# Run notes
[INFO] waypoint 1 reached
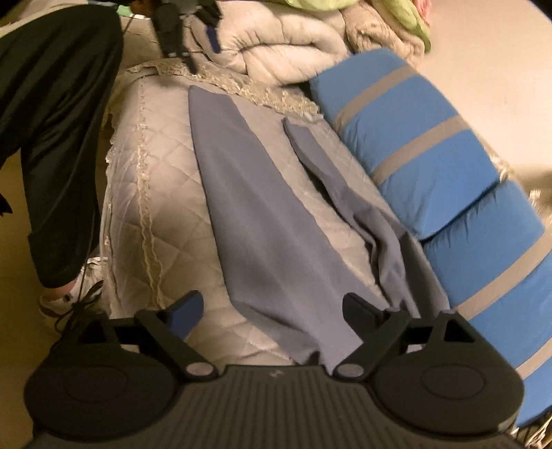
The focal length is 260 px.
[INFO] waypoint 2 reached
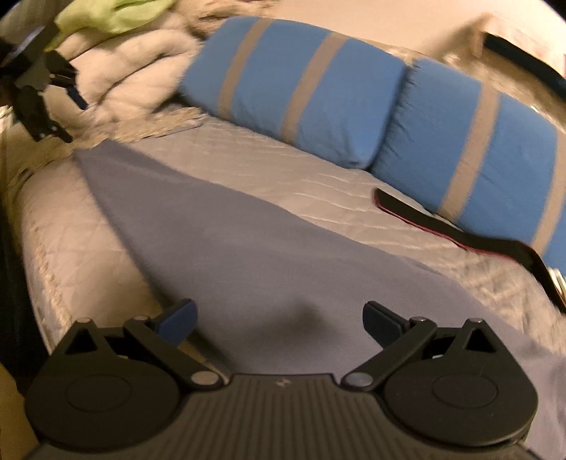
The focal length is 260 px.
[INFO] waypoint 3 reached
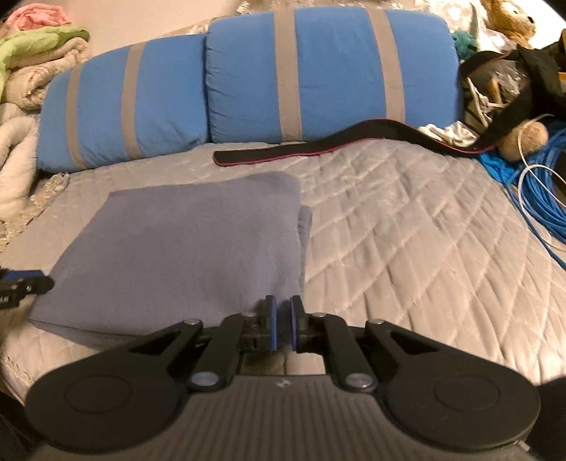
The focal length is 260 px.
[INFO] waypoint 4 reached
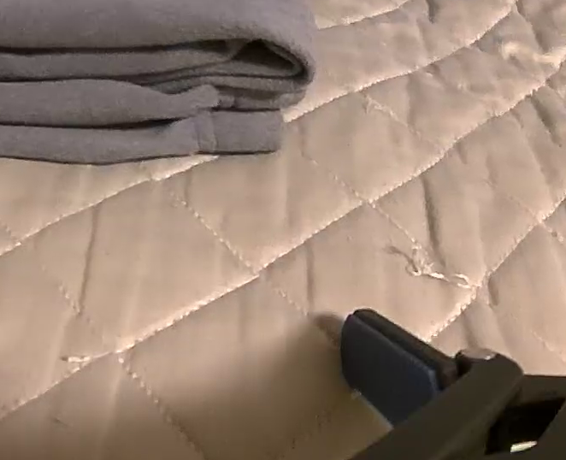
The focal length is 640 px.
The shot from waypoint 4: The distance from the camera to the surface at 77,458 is 123 mm.
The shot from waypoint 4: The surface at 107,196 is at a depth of 176 mm.
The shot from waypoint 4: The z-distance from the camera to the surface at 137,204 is 176 mm.
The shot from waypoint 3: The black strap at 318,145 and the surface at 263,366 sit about 421 mm from each other.
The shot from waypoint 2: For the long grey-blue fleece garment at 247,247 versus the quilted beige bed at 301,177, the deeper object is the quilted beige bed.
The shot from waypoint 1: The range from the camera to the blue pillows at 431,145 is 520 mm.
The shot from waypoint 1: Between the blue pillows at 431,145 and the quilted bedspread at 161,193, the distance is 603 mm.
